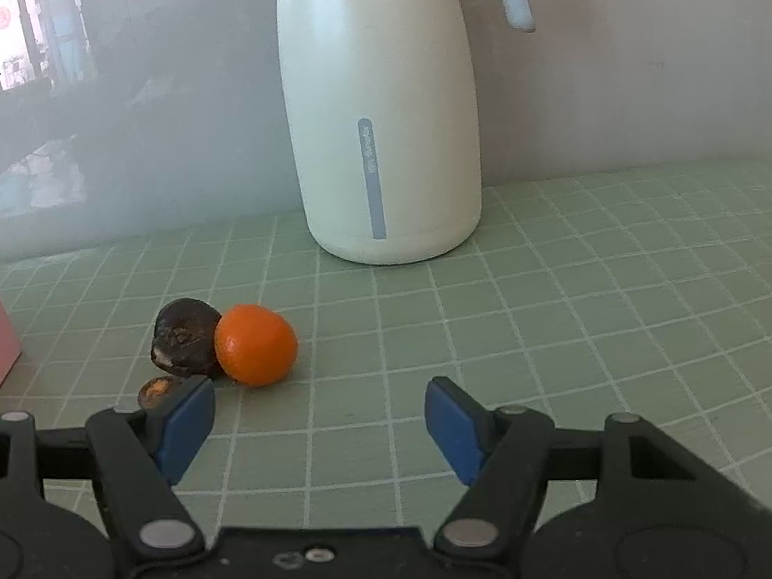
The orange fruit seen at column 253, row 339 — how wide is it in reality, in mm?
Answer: 43 millimetres
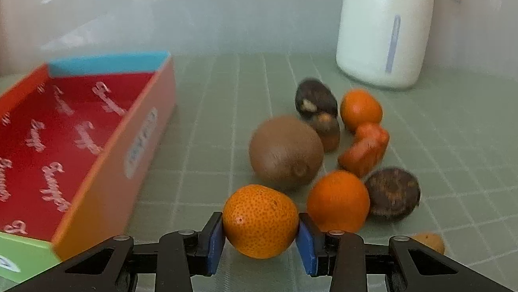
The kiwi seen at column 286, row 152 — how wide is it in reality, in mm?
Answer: 51 millimetres
